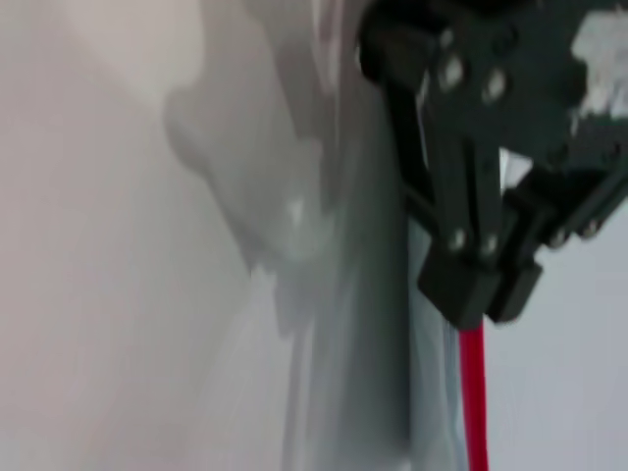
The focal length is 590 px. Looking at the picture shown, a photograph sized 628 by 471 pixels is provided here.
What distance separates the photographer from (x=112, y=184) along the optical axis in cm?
9.6

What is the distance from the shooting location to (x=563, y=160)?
0.088 metres

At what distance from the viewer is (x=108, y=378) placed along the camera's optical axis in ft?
0.350

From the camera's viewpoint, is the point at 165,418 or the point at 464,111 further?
the point at 165,418

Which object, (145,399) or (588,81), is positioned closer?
(588,81)

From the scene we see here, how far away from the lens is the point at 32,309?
0.308ft

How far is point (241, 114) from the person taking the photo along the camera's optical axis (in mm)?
109

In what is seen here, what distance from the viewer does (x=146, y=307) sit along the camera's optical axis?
107 millimetres

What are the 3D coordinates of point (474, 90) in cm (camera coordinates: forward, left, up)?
(7.4, -1.9, 1.8)

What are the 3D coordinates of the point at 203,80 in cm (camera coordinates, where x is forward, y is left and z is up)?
(10.1, 2.0, 2.7)

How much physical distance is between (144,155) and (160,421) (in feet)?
0.174

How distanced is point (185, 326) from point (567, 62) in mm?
79

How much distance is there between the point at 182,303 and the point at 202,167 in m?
0.026

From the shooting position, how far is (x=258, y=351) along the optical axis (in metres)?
0.130

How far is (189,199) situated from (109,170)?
0.052ft

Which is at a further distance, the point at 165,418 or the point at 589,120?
the point at 165,418

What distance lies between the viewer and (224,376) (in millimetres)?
125

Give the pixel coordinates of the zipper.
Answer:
[473, 392]
